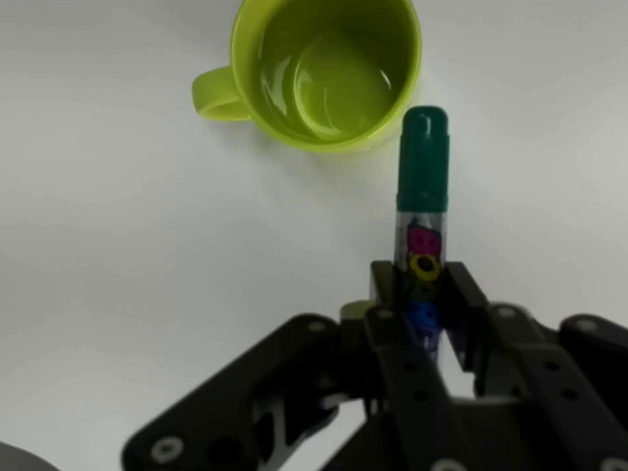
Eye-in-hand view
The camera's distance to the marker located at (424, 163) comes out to 15.6 cm.
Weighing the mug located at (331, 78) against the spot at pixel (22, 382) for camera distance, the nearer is the mug located at (331, 78).
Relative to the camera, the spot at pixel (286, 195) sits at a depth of 32.2 cm.
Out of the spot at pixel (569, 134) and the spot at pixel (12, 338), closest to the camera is the spot at pixel (569, 134).
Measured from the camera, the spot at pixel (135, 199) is 35.1 cm away.
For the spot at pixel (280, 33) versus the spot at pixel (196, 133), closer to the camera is the spot at pixel (280, 33).
